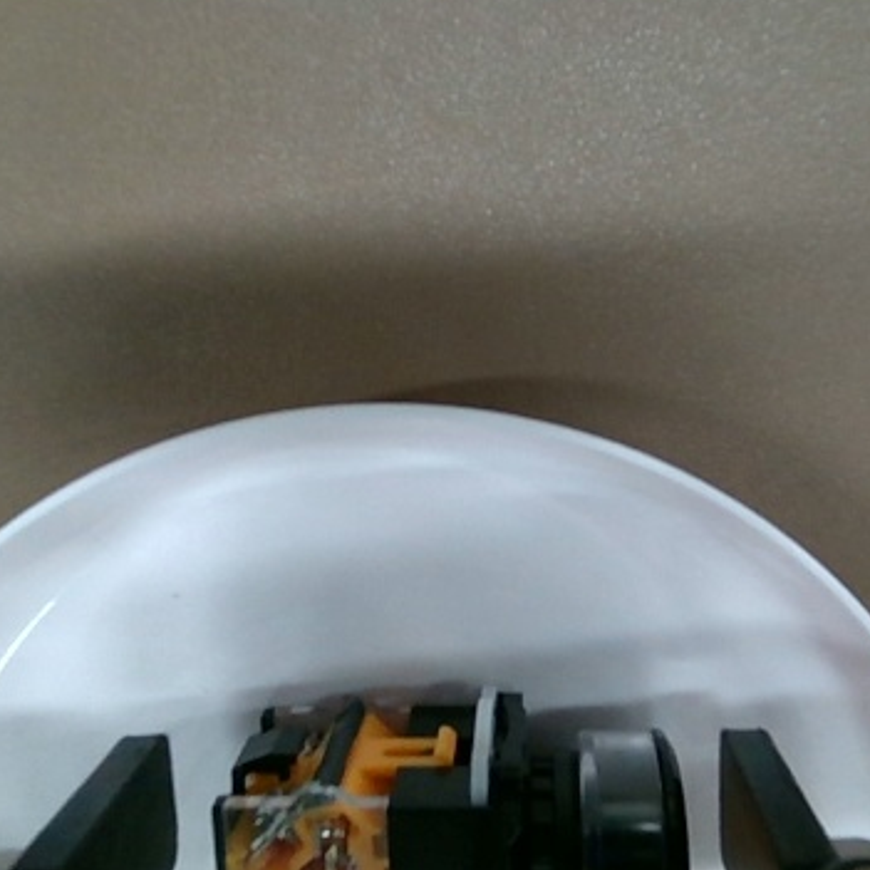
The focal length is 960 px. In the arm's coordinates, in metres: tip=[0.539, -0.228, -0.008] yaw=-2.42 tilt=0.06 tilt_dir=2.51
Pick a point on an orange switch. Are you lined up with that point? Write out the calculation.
Orange switch: pixel (430, 843)
Spot straight below the gripper: (445, 751)
Offset right in the picture: about -0.001 m
Offset up in the picture: about 0.003 m
Picture right, in the arm's axes = (cos(yaw), sin(yaw)) = (cos(-2.42), sin(-2.42)) = (-0.751, -0.661)
Picture up, in the arm's axes = (-sin(yaw), cos(yaw)) = (0.661, -0.751)
Move = offset right * picture right + offset up * picture up = -0.001 * (-0.751, -0.661) + 0.003 * (0.661, -0.751) = (0.003, -0.002) m
Target = tip + move = (0.539, -0.228) + (0.003, -0.002) = (0.542, -0.230) m
Length of the move = sqrt(0.003^2 + (-0.002)^2) = 0.004 m
Lined up (within 0.02 m)? 0.004 < 0.02, so yes
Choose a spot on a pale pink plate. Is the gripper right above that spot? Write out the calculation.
Pale pink plate: pixel (405, 549)
Spot straight below the gripper: (445, 751)
Offset right in the picture: about -0.005 m
Offset up in the picture: about 0.039 m
Picture right, in the arm's axes = (cos(yaw), sin(yaw)) = (cos(-2.42), sin(-2.42)) = (-0.751, -0.661)
Picture up, in the arm's axes = (-sin(yaw), cos(yaw)) = (0.661, -0.751)
Move = offset right * picture right + offset up * picture up = -0.005 * (-0.751, -0.661) + 0.039 * (0.661, -0.751) = (0.030, -0.026) m
Target = tip + move = (0.539, -0.228) + (0.030, -0.026) = (0.569, -0.254) m
Length of the move = sqrt(0.030^2 + (-0.026)^2) = 0.040 m
Lined up (within 0.02 m)? 0.040 >= 0.02, so no
